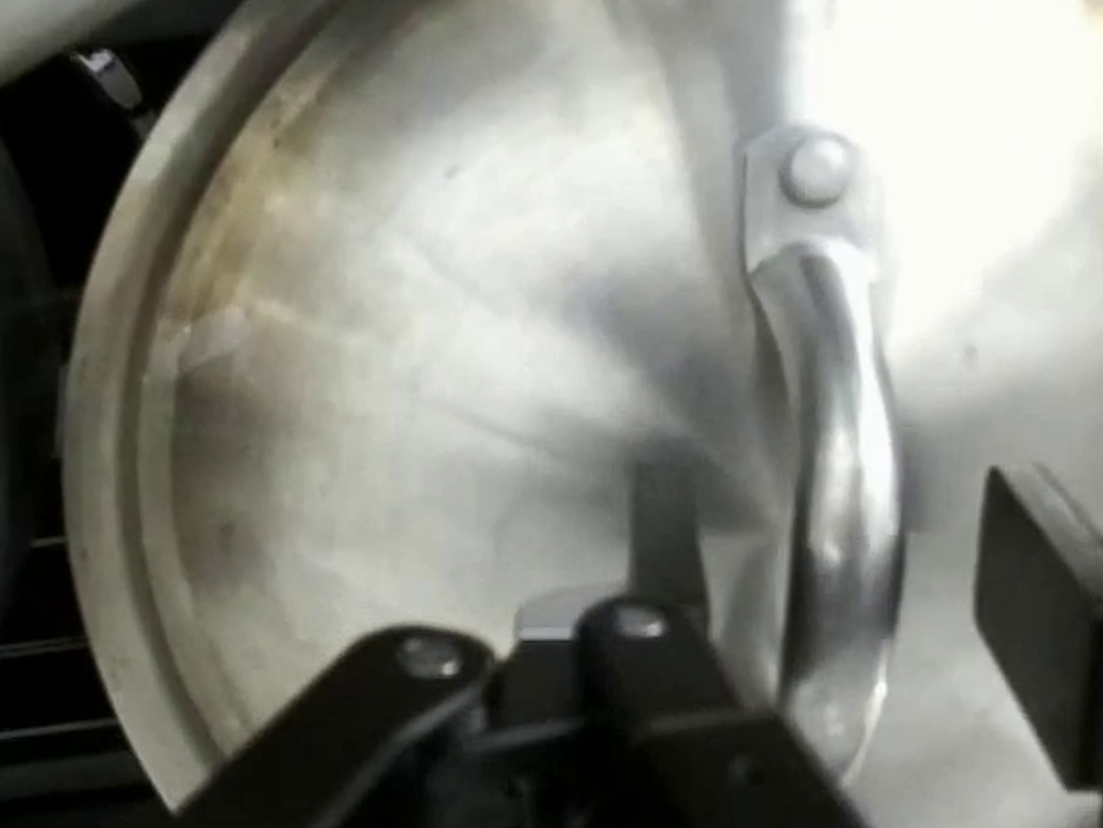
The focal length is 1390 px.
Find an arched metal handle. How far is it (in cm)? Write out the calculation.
Position in the image: (805, 171)
Endpoints: (805, 130), (853, 765)
Span in the image = √((853 - 805)² + (765 - 130)²) = 637 px
Actual span ≈ 7.8 cm
Distance from the camera = focal length × actual span / span in the image = 1390 × 7.8 / 637 = 17.0 cm
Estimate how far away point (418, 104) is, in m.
0.180
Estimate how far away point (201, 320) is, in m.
0.189
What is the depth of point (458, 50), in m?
0.179
